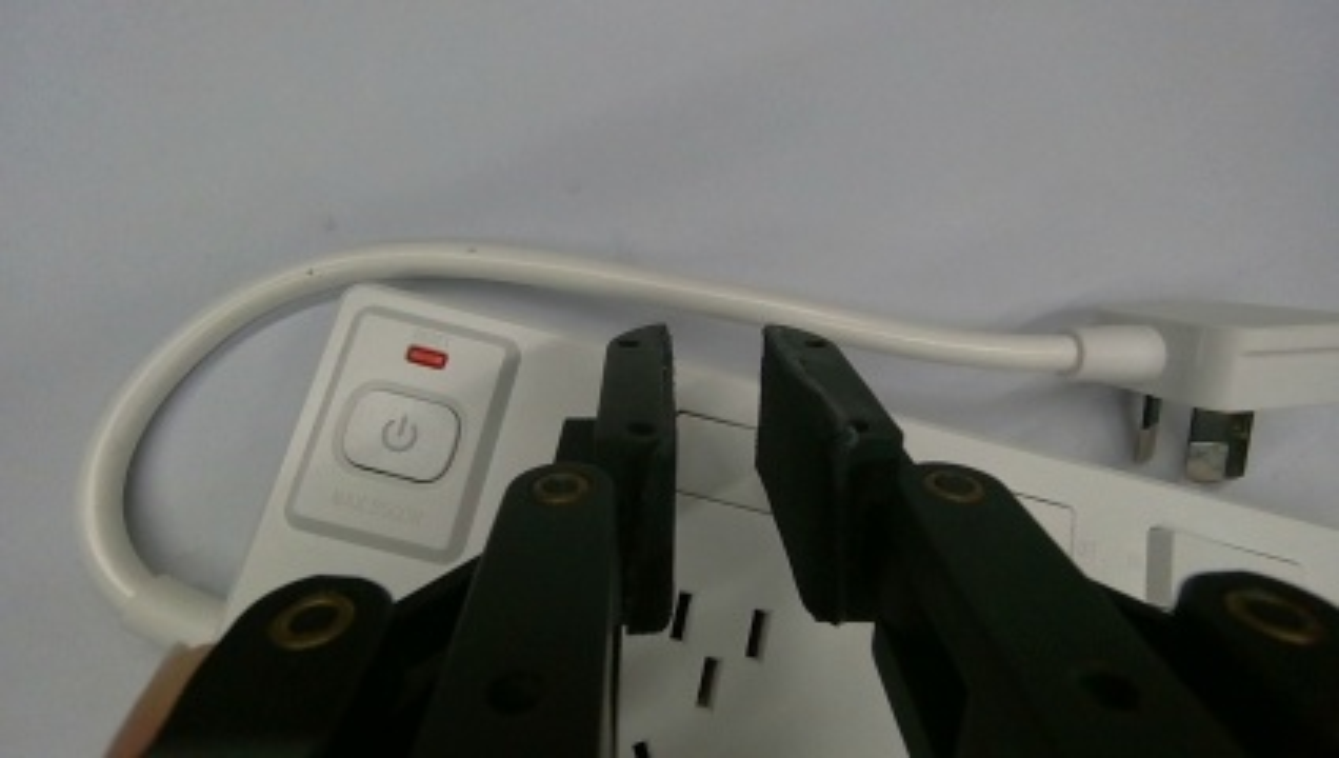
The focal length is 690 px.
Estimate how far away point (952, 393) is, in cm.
14.8
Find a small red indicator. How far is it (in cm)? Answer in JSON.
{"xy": [421, 355], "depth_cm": 11.6}
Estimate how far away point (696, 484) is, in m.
0.115
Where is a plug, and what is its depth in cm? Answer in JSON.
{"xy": [1252, 355], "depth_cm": 11.9}
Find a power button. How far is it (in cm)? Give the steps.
Location: (402, 431)
Edge pixels: (350, 423), (454, 449)
Span in the image = sqrt((454 - 350)**2 + (449 - 423)**2) = 107 px
Actual span ~ 1.8 cm
Depth = focal length * actual span / span in the image = 690 * 1.8 / 107 = 11.6 cm
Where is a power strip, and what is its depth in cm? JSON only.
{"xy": [750, 683], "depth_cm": 10.8}
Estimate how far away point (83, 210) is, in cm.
14.5
